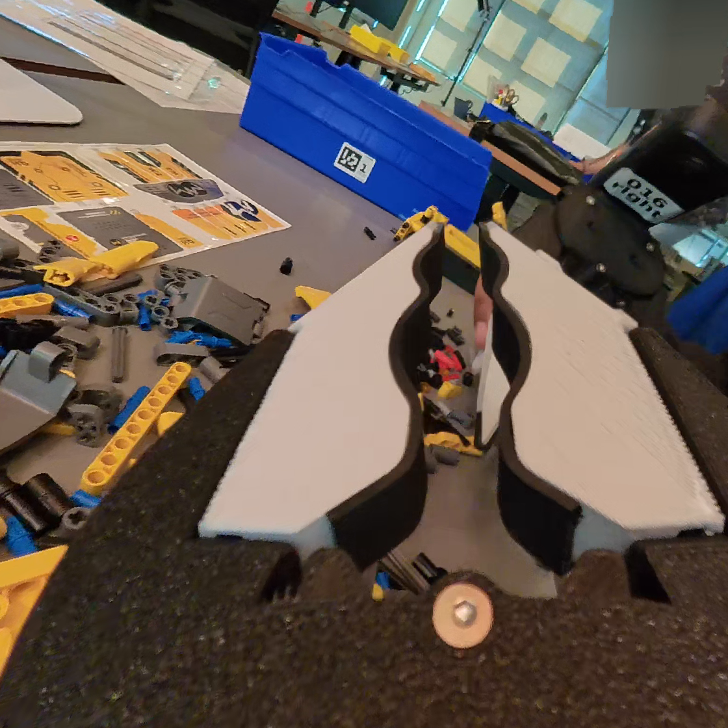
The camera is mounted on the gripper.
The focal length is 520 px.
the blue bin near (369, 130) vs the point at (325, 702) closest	point at (325, 702)
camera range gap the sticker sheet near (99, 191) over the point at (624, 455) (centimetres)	28.6
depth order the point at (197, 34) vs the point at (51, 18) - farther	point at (197, 34)
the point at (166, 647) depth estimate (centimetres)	6.3
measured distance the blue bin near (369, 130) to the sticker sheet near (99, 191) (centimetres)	29.6
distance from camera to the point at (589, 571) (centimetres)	5.9
